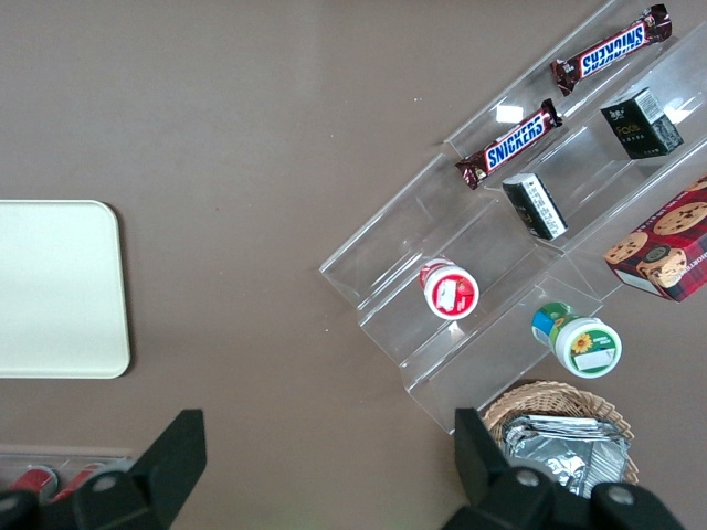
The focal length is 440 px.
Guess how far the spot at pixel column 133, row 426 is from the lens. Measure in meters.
Close to 0.651m.
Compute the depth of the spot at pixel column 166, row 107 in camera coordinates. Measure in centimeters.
I'd estimate 57.2cm.
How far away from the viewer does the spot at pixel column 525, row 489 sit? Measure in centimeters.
The spot at pixel column 525, row 489 sits about 9.5cm away.
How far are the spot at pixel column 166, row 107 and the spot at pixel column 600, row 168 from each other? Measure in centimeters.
Estimated: 57.3cm.
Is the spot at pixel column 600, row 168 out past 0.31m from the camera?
yes
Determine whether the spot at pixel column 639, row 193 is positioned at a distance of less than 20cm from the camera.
no
